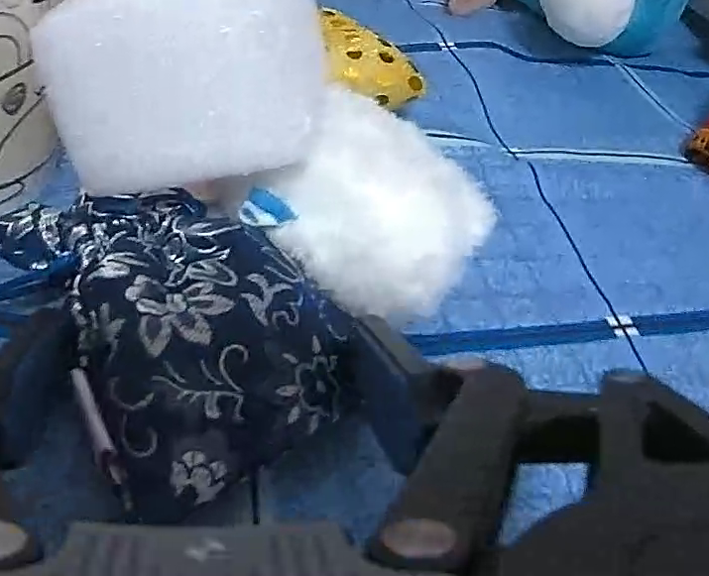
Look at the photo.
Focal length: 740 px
Does the surface at (x=507, y=322) or the surface at (x=306, y=232) sit farther from the camera?
The surface at (x=507, y=322).
Does the surface at (x=97, y=478) or the surface at (x=241, y=241) sit farther from the camera?
The surface at (x=241, y=241).
Does the surface at (x=328, y=497) or the surface at (x=648, y=317) sit farther from the camera?
The surface at (x=648, y=317).
What's the range from the camera to the surface at (x=90, y=67)?
154 mm.
What's the distance between the surface at (x=507, y=322) and the surface at (x=97, y=478)?
117 mm.
